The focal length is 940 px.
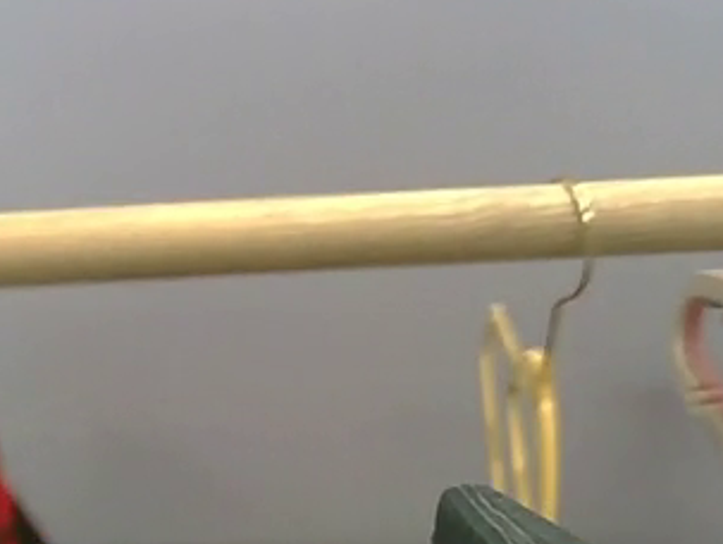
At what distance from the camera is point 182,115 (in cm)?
61.2

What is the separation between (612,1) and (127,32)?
29.8 centimetres

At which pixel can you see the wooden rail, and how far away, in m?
(299, 230), 0.327 m

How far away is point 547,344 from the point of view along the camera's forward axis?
678 millimetres

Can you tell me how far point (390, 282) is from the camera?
0.688 m

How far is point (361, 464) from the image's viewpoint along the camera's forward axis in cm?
75.0

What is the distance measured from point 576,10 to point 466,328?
0.737 feet

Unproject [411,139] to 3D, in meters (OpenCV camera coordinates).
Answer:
(0.031, -0.085, 0.643)

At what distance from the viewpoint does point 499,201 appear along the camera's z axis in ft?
1.111

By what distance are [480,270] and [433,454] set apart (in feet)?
0.526

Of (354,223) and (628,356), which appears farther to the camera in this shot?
(628,356)

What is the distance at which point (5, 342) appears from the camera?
26.19 inches

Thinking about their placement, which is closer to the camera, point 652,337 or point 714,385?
point 714,385

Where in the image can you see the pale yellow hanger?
(518, 411)

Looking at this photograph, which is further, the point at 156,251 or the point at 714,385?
the point at 714,385

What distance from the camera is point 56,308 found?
66.1 centimetres

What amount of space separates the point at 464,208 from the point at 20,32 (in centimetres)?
36.2

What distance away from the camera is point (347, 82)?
620mm

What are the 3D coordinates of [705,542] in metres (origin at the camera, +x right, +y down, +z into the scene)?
(0.294, 0.235, 0.829)
